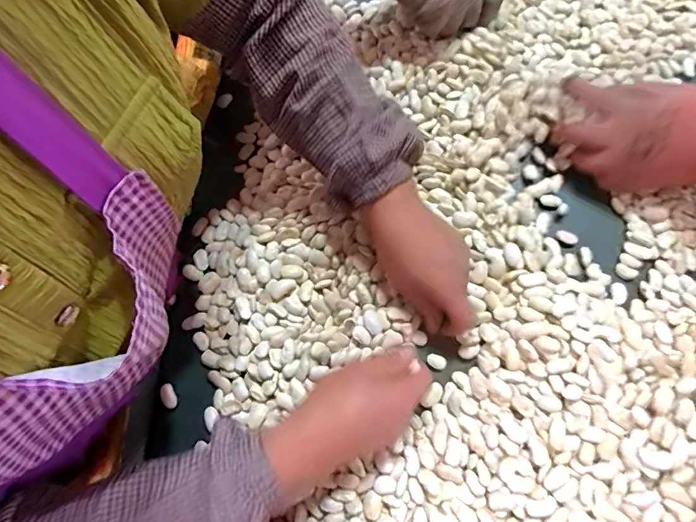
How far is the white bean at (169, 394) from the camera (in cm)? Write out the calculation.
Edges: (163, 385), (174, 408)
Physical size ≈ 2.3 cm
Apparent size = √((174 - 163)² + (408 - 385)²) = 25 px
Focal length ≈ 450 px
Depth = focal length × physical size / apparent size = 450 × 2.3 / 25 = 41.4 cm
